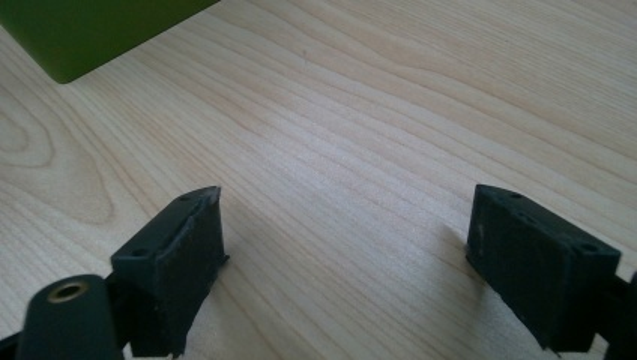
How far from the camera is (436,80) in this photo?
0.18 m

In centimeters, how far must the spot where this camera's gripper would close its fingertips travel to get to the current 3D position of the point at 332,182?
4.0

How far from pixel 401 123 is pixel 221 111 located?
9.5 cm

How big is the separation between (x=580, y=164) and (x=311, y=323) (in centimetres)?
14.4

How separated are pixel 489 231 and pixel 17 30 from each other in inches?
8.82

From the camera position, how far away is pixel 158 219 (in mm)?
77

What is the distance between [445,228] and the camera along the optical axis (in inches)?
5.50

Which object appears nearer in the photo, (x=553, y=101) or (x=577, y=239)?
(x=577, y=239)

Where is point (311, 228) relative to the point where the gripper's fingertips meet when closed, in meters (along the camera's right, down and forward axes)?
(-0.012, 0.015, 0.029)

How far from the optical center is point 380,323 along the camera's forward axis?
122 millimetres

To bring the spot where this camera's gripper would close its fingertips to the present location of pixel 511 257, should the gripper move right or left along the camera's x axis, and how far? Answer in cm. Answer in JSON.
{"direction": "right", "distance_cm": 4.0}

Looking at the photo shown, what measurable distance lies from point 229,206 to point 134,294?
84 mm

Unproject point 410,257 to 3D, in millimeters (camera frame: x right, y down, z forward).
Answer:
(38, 32, 134)

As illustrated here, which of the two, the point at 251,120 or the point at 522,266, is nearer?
the point at 522,266

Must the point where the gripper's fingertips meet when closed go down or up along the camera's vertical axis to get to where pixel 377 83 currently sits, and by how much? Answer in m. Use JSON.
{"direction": "up", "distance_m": 0.060}

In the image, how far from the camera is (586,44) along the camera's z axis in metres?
0.19

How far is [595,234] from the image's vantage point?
0.14 meters

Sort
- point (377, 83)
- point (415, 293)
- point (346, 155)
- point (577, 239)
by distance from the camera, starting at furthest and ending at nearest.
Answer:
point (377, 83), point (346, 155), point (415, 293), point (577, 239)

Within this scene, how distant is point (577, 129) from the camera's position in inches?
6.44

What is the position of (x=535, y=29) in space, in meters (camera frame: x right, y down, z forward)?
(0.135, -0.093, 0.201)

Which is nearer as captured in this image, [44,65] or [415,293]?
[415,293]

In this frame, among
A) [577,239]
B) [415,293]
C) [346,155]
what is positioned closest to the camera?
[577,239]

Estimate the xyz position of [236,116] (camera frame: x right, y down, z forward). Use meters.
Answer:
(-0.043, -0.033, 0.172)

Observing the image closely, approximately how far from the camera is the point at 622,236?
137mm

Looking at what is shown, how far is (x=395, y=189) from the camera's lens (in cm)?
14.9

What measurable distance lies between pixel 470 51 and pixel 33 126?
0.25m

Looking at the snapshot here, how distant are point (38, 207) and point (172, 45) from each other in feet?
0.38
